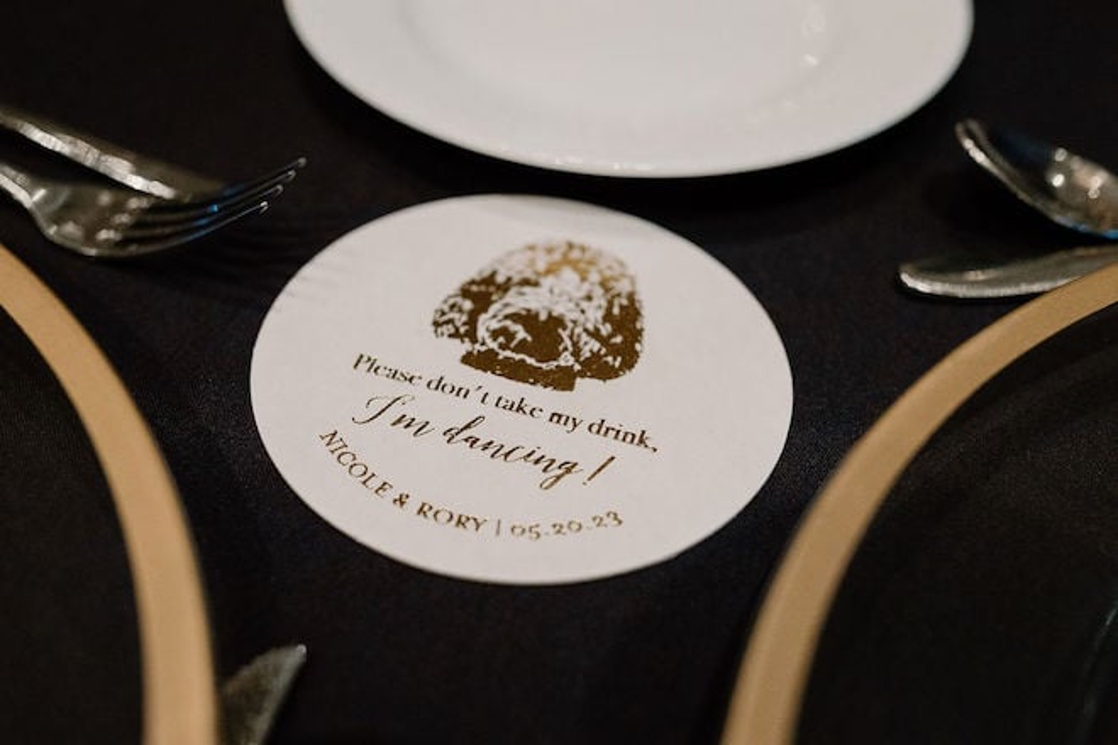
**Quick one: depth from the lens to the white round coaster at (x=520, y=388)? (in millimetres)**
The camera is 290 millimetres from the white round coaster at (x=520, y=388).

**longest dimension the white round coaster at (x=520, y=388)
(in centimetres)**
About 10 centimetres, I think.

